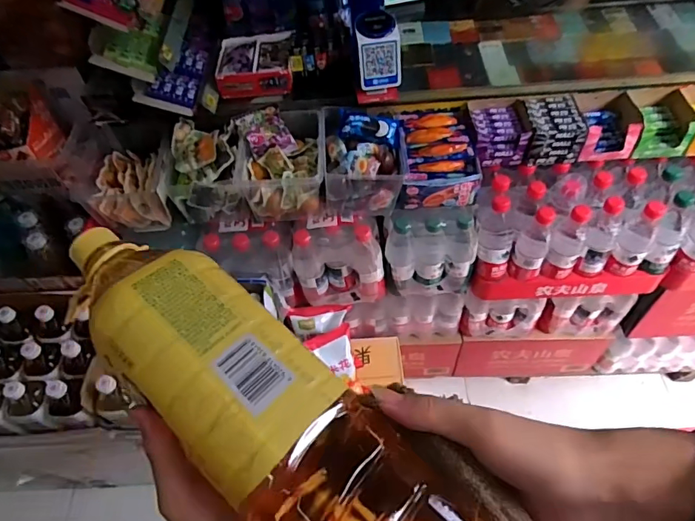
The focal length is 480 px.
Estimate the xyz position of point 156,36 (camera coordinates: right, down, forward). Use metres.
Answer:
(-0.342, -0.402, 0.852)

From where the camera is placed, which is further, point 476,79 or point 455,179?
point 476,79

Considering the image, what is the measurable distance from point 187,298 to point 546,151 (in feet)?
2.742

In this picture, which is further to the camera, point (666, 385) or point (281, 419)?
point (666, 385)

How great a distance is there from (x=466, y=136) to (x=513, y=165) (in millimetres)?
126

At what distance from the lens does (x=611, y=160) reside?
0.940m

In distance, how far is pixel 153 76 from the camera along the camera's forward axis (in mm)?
837

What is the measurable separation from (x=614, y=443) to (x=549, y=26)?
48.18 inches

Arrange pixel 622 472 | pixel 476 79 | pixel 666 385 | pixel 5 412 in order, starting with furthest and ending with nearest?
pixel 666 385
pixel 476 79
pixel 5 412
pixel 622 472

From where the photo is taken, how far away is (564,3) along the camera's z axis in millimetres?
1450

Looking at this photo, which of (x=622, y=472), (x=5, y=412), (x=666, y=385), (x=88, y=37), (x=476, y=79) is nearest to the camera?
(x=622, y=472)

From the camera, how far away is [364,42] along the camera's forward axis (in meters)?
0.866

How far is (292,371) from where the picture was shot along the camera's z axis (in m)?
0.253

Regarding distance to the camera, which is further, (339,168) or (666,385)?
(666,385)

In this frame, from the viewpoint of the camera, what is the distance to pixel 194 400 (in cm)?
23.7

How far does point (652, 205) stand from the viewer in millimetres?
885

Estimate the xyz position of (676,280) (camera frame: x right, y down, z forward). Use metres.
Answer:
(0.701, 0.042, 1.014)

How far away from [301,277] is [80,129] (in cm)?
51.6

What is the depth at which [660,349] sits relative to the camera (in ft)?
4.277

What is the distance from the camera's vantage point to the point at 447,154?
0.904m

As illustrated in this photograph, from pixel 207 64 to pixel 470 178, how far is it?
1.813 ft

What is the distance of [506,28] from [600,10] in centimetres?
24.8

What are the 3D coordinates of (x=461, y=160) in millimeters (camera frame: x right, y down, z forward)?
(217, -191, 905)
